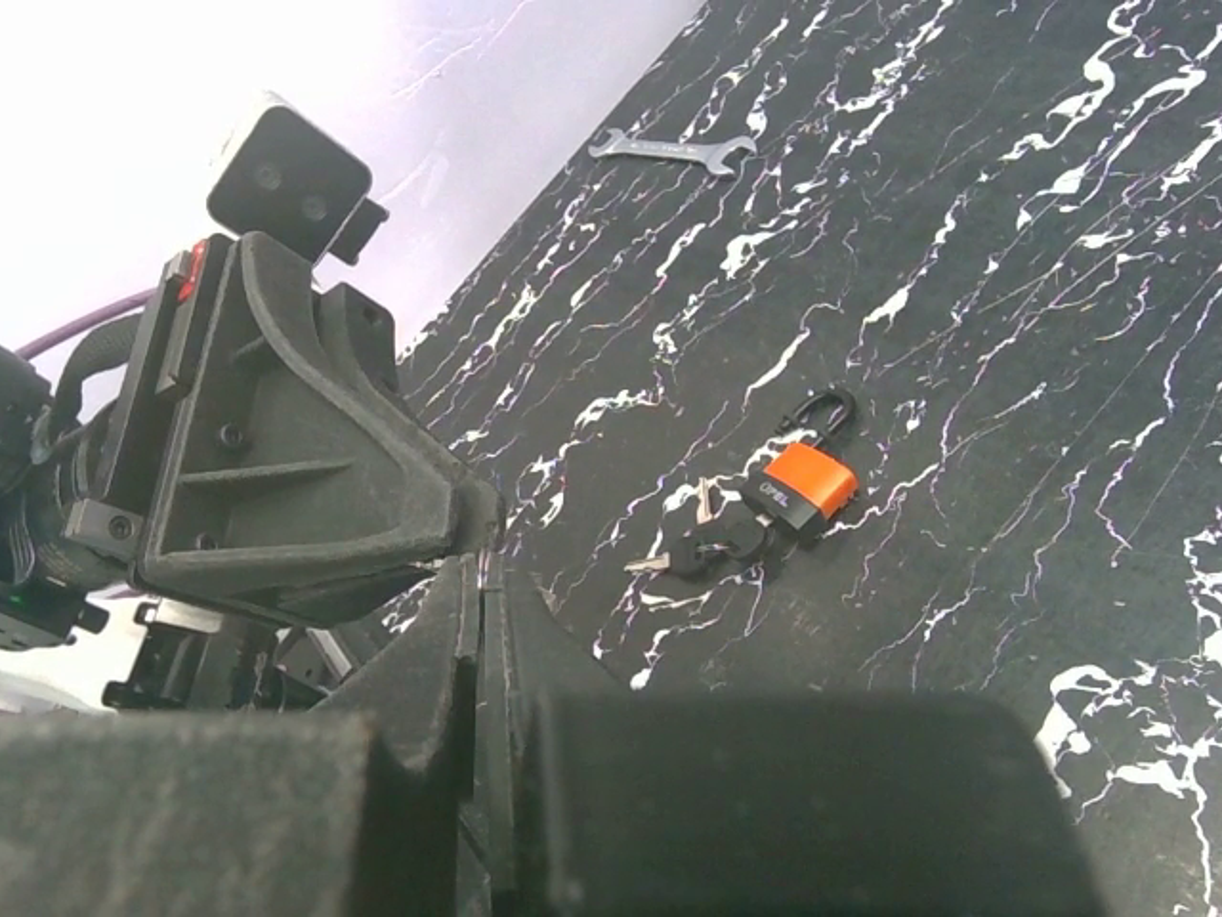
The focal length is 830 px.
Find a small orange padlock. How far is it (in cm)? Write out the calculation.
Position in the image: (802, 488)
Edges: (789, 445), (858, 482)
Size in the image = √((858 - 789)² + (482 - 445)²) = 78 px
Actual size ≈ 3.9 cm
Distance from the camera = focal length × actual size / size in the image = 830 × 3.9 / 78 = 41.5 cm
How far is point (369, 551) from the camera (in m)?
0.168
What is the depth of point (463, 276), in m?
0.767
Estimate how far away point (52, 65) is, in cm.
58.6
